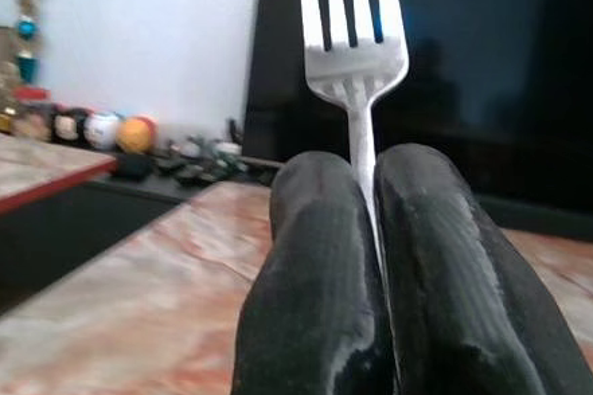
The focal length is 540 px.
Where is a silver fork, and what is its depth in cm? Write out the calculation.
Location: (348, 75)
Edges: (305, 71), (407, 63)
Size in pixels = sqrt((407 - 305)^2 + (71 - 63)^2) = 102 px
True size ≈ 2.3 cm
Depth = focal length * true size / size in pixels = 540 * 2.3 / 102 = 12.2 cm
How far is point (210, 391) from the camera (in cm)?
33.8
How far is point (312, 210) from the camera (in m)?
0.08
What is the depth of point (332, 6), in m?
0.14
